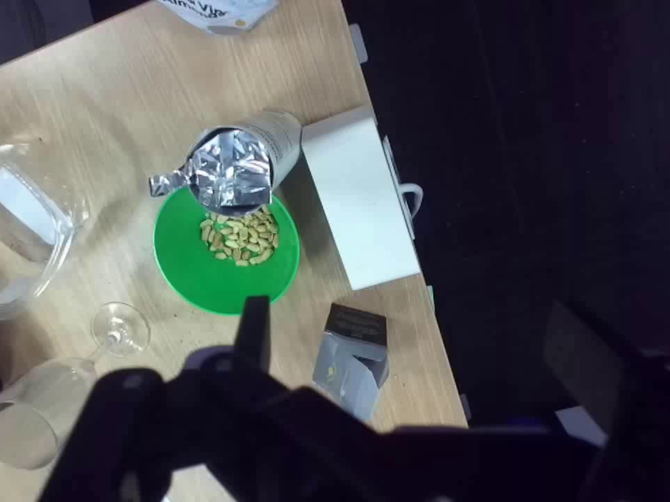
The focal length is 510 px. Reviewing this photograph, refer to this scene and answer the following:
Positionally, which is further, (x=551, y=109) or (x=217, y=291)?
(x=551, y=109)

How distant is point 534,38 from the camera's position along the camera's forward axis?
46.62 inches

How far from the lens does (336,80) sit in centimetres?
53.9

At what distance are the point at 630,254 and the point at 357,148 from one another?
110.3cm

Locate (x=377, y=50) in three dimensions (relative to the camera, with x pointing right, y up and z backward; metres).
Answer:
(0.098, 0.473, -1.212)

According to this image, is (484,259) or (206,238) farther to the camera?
(484,259)

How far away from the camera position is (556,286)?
1369mm

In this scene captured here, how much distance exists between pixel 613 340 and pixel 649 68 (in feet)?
4.301

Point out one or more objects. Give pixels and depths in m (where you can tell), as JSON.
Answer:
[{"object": "glass", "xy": [45, 404]}, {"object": "can", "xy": [241, 167], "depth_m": 0.370}, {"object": "white box", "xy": [359, 201], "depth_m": 0.526}, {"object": "carton", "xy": [352, 360], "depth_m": 0.514}, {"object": "bowl", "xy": [185, 257], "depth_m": 0.584}, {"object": "table", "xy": [130, 90], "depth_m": 0.552}]

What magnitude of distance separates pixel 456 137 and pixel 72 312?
952 mm

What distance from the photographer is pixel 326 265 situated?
0.609 m

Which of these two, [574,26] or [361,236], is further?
[574,26]

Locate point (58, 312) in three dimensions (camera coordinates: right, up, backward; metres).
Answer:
(-0.356, -0.079, -0.649)

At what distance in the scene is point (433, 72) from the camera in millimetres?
1219

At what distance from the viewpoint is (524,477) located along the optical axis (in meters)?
0.086

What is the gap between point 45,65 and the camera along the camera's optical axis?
0.547m

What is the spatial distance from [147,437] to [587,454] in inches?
3.09

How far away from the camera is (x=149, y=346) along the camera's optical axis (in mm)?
657
